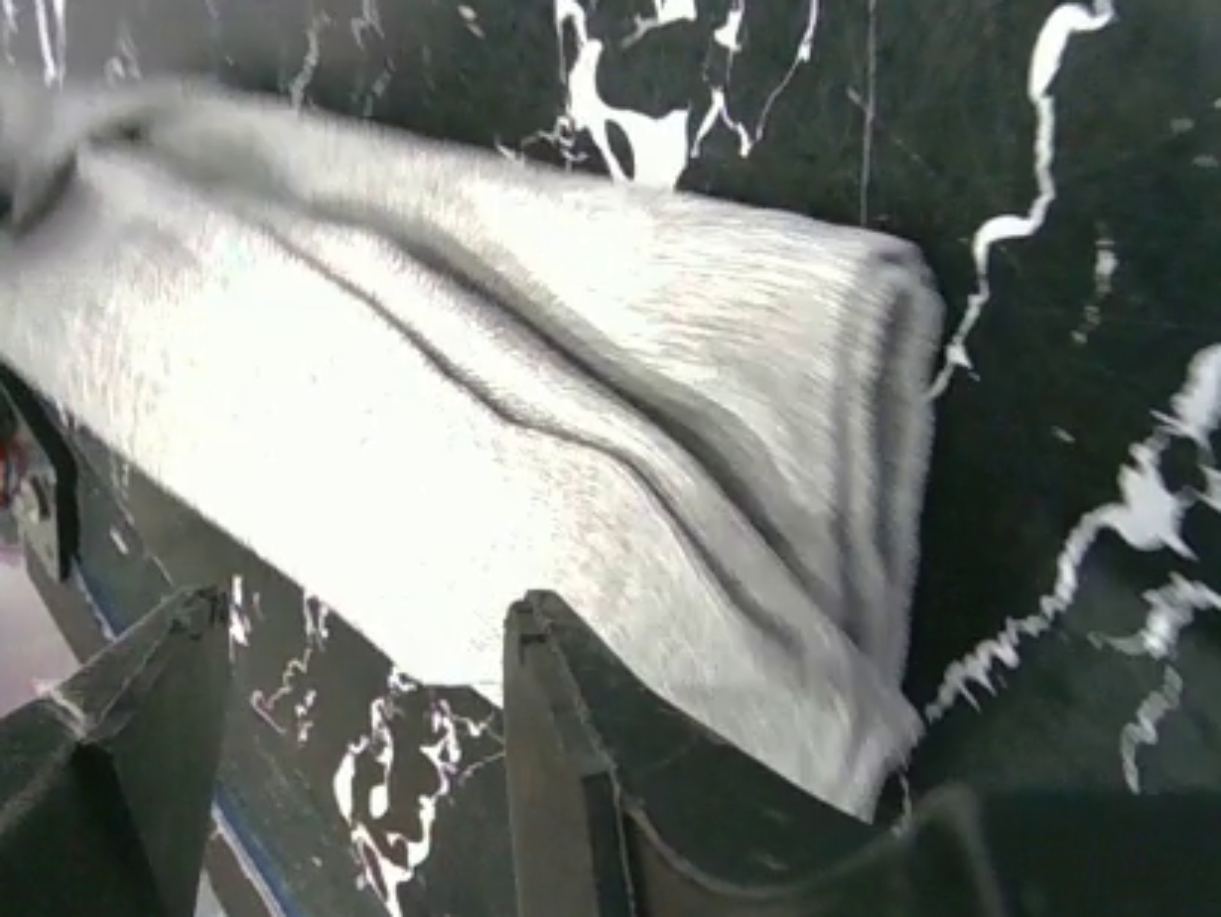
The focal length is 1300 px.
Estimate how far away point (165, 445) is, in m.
0.263
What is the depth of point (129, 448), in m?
0.272
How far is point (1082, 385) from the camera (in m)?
0.150
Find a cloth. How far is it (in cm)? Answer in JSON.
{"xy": [495, 376], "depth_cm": 21.2}
